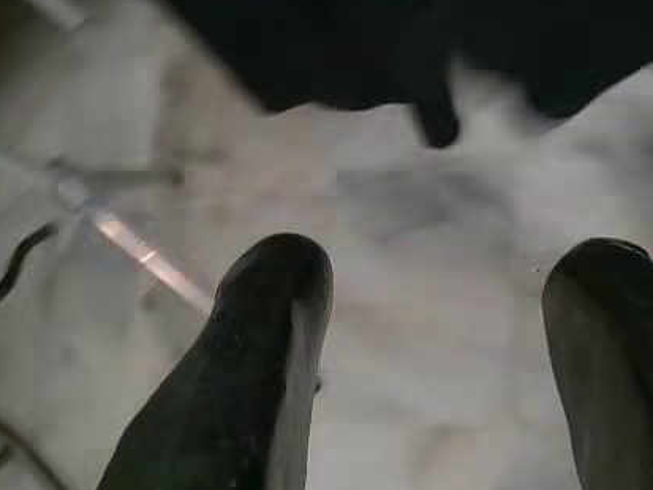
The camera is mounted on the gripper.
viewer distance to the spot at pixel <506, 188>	84.6 centimeters
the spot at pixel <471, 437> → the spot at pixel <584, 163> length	38.3 centimeters
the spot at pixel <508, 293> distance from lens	79.7 centimeters
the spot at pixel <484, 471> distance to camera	73.2 centimeters
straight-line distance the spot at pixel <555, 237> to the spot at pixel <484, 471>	30.4 centimeters
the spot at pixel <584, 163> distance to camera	81.1 centimeters
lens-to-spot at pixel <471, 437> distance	75.4 centimeters
